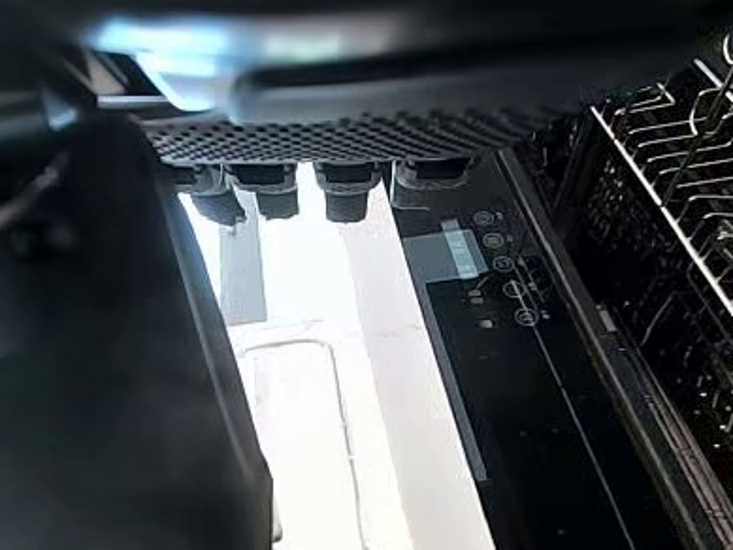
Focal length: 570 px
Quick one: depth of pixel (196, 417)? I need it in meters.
0.058

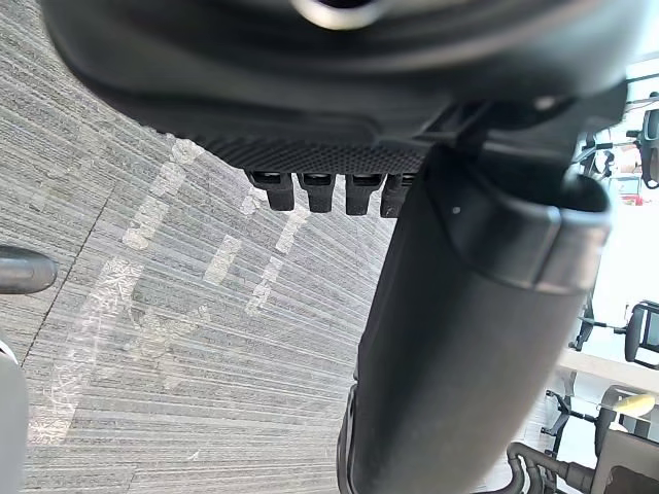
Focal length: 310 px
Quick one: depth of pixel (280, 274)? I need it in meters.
0.762

